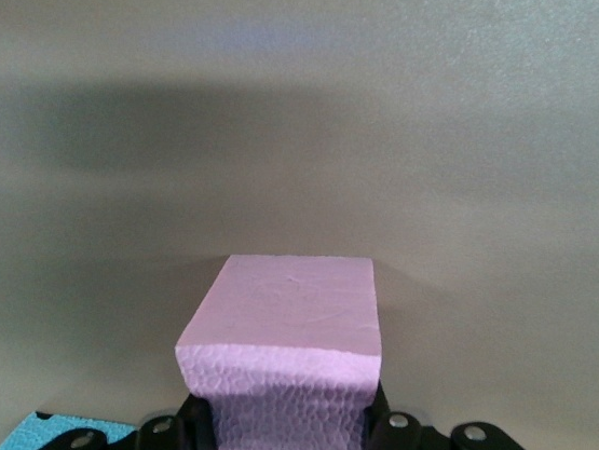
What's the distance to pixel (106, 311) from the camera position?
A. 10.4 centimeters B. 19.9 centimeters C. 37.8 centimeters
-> B
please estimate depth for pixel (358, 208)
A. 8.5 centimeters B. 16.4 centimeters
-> B
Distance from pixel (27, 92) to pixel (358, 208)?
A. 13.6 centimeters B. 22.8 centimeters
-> A
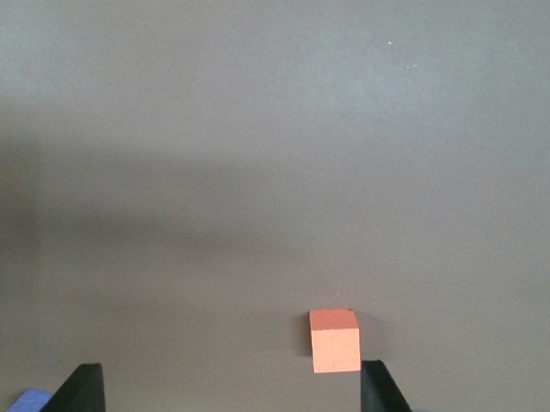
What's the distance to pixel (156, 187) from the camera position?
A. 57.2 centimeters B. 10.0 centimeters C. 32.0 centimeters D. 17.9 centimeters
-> A
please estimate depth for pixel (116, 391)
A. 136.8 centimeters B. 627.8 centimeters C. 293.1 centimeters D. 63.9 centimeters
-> D
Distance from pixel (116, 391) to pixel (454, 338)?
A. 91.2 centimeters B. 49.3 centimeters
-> B
